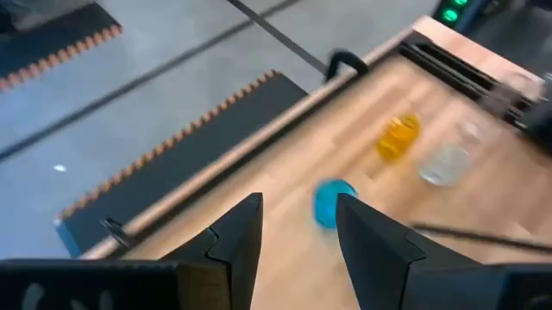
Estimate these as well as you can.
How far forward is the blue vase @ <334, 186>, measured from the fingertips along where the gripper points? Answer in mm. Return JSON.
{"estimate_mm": 295}
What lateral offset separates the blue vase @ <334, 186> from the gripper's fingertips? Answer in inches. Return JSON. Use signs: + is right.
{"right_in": 3.0}
